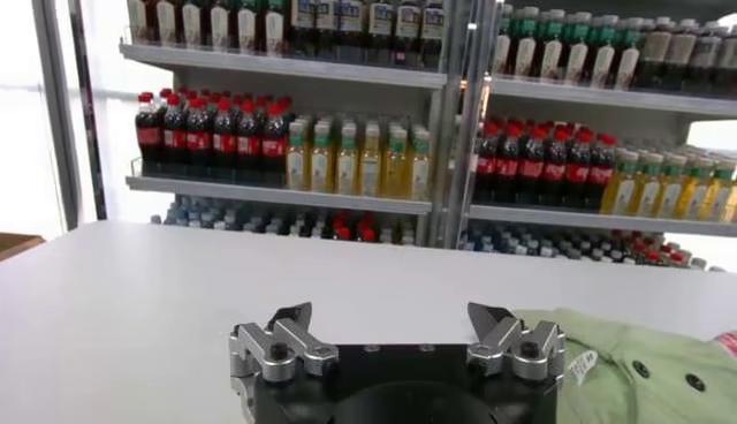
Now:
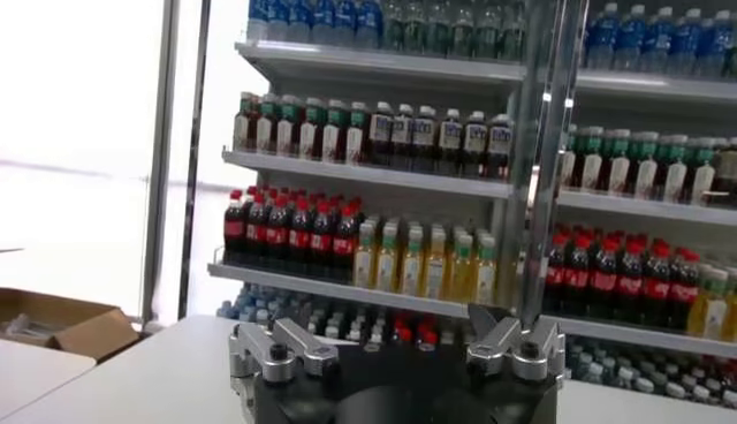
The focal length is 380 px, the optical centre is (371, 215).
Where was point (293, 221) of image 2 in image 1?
[215, 124]
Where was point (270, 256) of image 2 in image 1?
[194, 164]
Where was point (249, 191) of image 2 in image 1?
[162, 94]
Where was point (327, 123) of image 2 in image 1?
[241, 7]
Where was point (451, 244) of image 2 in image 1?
[386, 140]
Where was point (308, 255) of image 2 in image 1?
[236, 160]
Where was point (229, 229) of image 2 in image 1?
[144, 137]
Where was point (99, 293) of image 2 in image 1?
[12, 223]
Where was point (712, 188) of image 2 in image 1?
[635, 71]
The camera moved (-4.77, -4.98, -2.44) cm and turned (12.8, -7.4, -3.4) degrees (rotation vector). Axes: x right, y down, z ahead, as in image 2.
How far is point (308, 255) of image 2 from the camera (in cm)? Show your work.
In image 1: (236, 160)
Lens distortion: small
Without the rotation = (236, 160) rotated by (-12.8, 7.4, 3.4) degrees = (291, 240)
Disparity in x = 291 − 308 = -17 px
Pixels from centre = 291 − 371 = -80 px
Depth = (focal length × move right − pixels from centre × move ahead) ÷ disparity = (380 × (-4.77) − (-80) × (-2.44)) ÷ (-17) = (-1812.6 − 195.2) ÷ (-17) = -2007.8 ÷ (-17) = 118.1 cm
